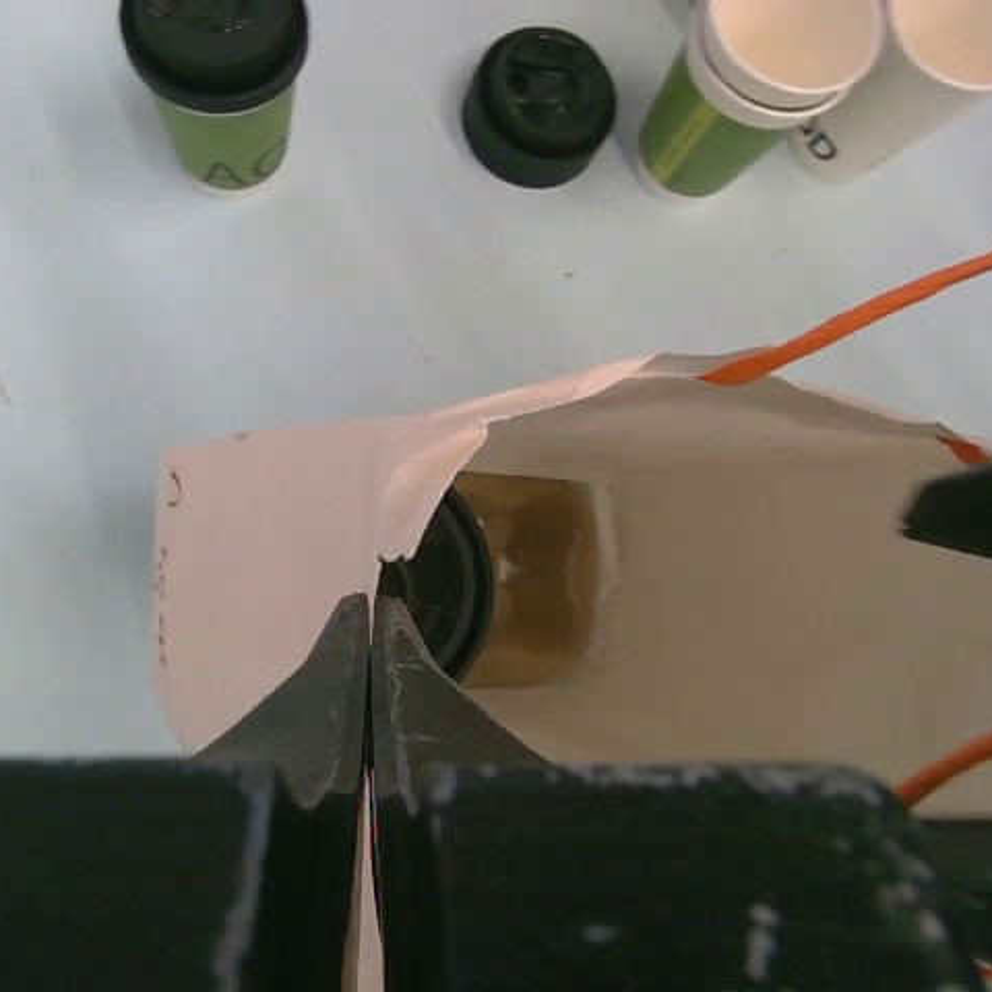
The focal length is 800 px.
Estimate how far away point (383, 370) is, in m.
0.46
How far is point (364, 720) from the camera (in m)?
0.09
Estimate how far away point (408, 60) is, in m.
0.50
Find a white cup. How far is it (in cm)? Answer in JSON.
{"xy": [955, 50], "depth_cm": 43.9}
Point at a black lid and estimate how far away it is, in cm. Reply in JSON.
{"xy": [542, 102], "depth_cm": 46.3}
